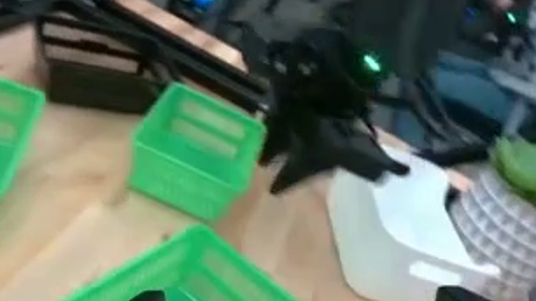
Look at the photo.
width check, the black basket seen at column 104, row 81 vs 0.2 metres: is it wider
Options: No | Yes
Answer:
No
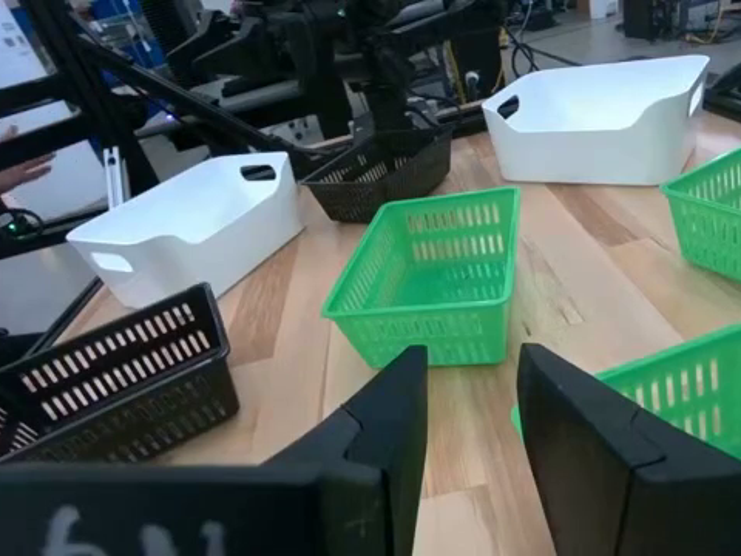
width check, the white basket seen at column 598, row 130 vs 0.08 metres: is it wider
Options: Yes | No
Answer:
Yes
